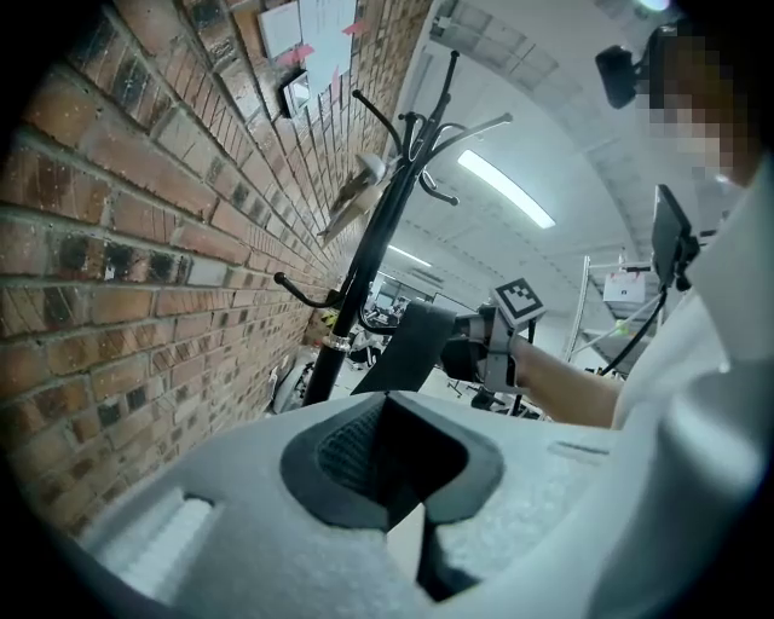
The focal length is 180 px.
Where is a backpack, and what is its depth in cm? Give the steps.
Location: (417, 345)
Endpoints: (388, 344), (430, 371)
Size in pixels = √((430 - 388)² + (371 - 344)²) = 50 px
Real size ≈ 6.2 cm
Depth = focal length · real size / size in pixels = 180 · 6.2 / 50 = 22.3 cm
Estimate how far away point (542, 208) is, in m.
1.255
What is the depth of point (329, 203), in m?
0.853
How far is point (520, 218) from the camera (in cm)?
200.0
